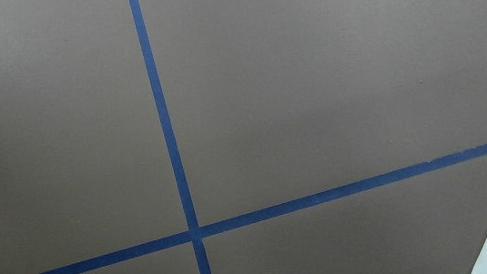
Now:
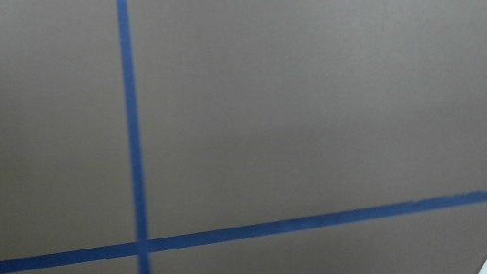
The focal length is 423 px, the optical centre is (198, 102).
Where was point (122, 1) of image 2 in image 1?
[143, 24]
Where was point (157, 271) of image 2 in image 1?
[210, 253]
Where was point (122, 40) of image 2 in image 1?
[148, 59]
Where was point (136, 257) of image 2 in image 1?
[191, 243]
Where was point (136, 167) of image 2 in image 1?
[179, 167]
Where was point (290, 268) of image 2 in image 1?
[326, 235]
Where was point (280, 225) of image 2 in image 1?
[311, 199]
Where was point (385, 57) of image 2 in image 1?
[383, 38]
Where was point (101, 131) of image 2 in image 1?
[143, 140]
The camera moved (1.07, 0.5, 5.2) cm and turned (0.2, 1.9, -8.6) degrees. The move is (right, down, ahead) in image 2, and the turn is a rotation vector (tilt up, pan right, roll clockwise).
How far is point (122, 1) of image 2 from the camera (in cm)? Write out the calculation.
Same point in image 1: (143, 24)
Lens distortion: small
Corrected for the turn = (143, 24) rotated by (-0.2, -1.9, 8.6) degrees = (141, 17)
Parallax in x = 141 - 122 = 19 px
Pixels from centre = 141 - 198 = -57 px
Depth = (focal length · move right - pixels from centre · move ahead) / parallax = (423 · 1.07 - (-57) · 5.2) / 19 = (452.61 - (-296.4)) / 19 = 749.01 / 19 = 39.4 cm
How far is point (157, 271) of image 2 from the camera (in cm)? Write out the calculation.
Same point in image 1: (210, 253)
Lens distortion: small
Corrected for the turn = (210, 253) rotated by (-0.2, -1.9, 8.6) degrees = (173, 254)
Parallax in y = 254 - 271 = -17 px
Pixels from centre = 254 - 102 = 152 px
Depth = (focal length · move down - pixels from centre · move ahead) / parallax = (423 · 0.5 - 152 · 5.2) / (-17) = (211.5 - 790.4) / (-17) = -578.9 / (-17) = 34.1 cm
